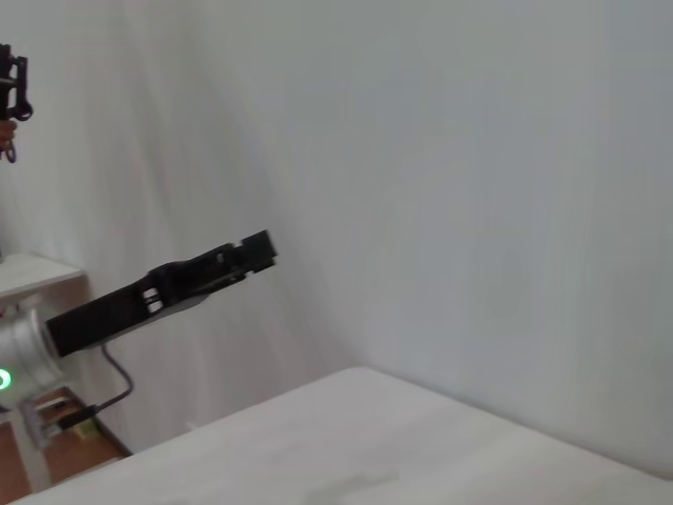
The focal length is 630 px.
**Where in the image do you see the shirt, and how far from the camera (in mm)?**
Can't see any shirt.

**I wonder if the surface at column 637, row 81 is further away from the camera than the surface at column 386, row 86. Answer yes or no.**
No.

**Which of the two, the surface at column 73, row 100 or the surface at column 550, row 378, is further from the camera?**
The surface at column 73, row 100.

